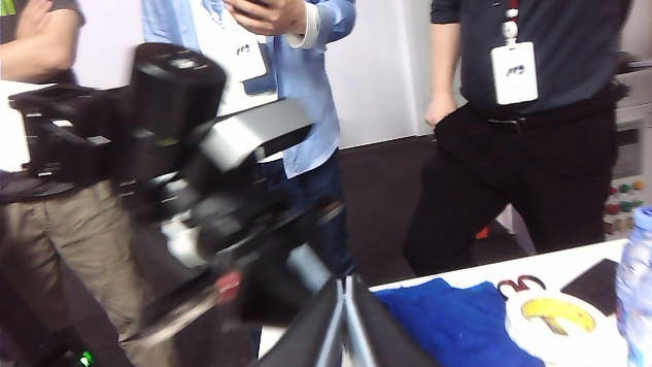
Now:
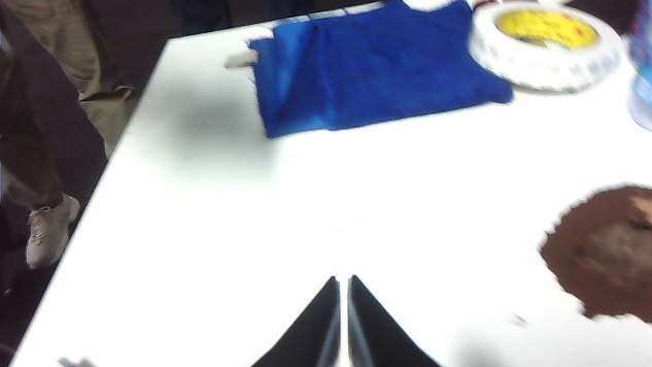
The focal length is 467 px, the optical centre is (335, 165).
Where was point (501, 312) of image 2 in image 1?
out of view
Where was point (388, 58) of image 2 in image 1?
[449, 335]
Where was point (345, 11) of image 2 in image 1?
[400, 285]
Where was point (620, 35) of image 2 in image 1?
[607, 317]
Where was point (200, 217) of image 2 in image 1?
out of view
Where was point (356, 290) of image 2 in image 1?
on the gripper
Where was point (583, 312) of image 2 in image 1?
out of view
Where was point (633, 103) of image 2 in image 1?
out of view
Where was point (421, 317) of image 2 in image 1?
out of view
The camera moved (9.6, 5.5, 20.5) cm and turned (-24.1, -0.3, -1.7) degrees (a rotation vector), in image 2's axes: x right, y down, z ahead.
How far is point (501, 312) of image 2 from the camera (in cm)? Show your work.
In image 1: out of view, so can't triangulate
Depth ~ 24.9 cm
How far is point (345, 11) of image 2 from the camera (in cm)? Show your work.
In image 1: (400, 285)
Lens distortion: small
Without the rotation = (400, 285) rotated by (24.1, 0.3, 1.7) degrees = (401, 87)
Parallax in y = 87 - 11 = 76 px
Pixels from centre = 87 - 165 = -78 px
Depth = (focal length * move down - pixels from centre * move ahead) / parallax = (467 * 5.5 - (-78) * 20.5) / 76 = (2568.5 - (-1599)) / 76 = 4167.5 / 76 = 54.8 cm
